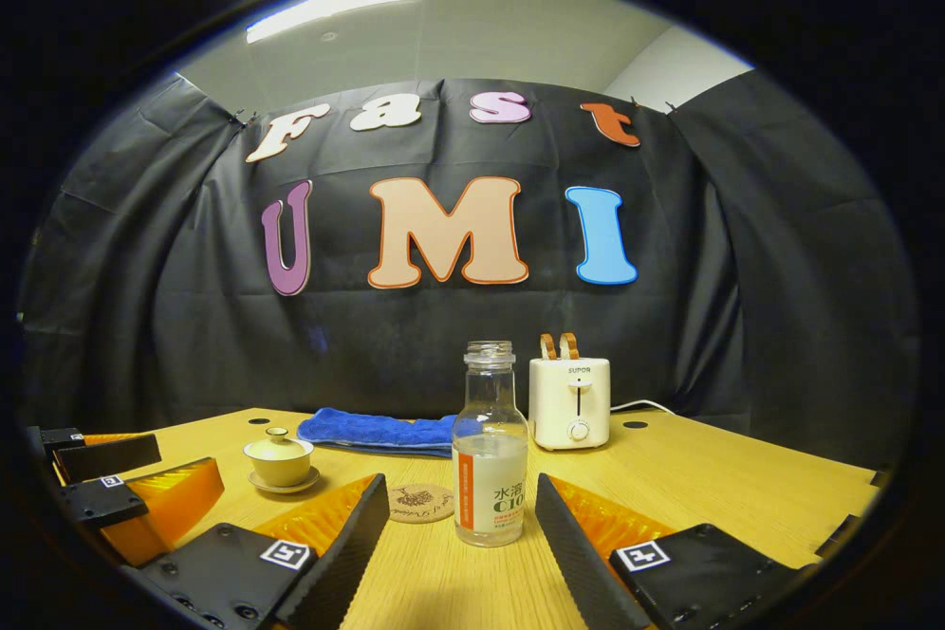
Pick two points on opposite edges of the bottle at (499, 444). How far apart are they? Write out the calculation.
True span ≈ 5.7 cm
Opposite edges: (453, 444), (527, 444)
Apparent span = 527 - 453 = 74 px
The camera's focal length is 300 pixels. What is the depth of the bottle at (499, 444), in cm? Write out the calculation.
Distance from the camera = focal length × true span / apparent span = 300 × 5.7 / 74 = 23.1 cm
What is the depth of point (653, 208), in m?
0.630
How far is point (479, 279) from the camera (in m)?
0.619
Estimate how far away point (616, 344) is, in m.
0.639
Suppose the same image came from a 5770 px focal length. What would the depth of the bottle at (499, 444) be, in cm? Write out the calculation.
Distance from the camera = focal length × true span / apparent span = 5770 × 5.7 / 74 = 444.4 cm
